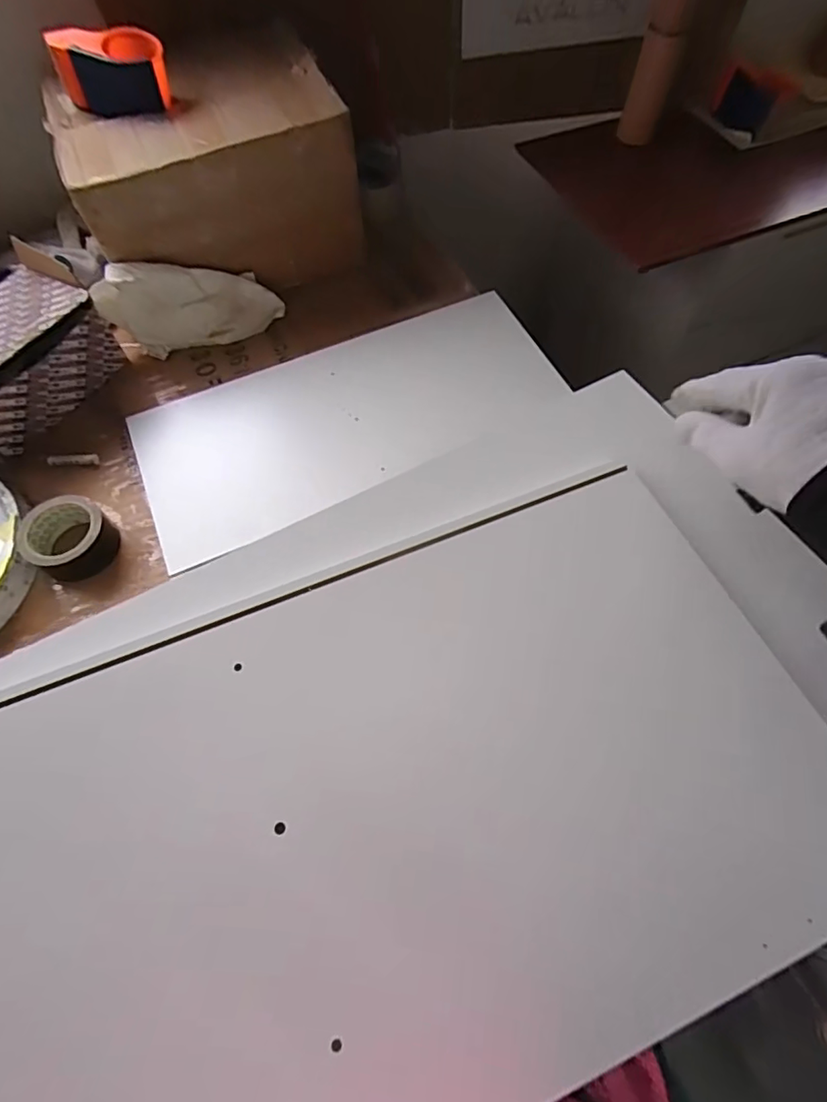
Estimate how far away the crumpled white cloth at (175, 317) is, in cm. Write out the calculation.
Opposite edges: (91, 299), (285, 313)
Actual size ≈ 30.3 cm
Size in the image = √((285 − 91)² + (313 − 299)²) = 195 px
Focal length ≈ 520 px
Distance from the camera = focal length × actual size ÷ size in the image = 520 × 30.3 ÷ 195 = 80.8 cm
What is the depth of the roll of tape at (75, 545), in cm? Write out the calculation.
Opposite edges: (18, 539), (120, 539)
Actual size ≈ 13.0 cm
Size in the image = 120 − 18 = 102 px
Distance from the camera = focal length × actual size ÷ size in the image = 520 × 13.0 ÷ 102 = 66.3 cm
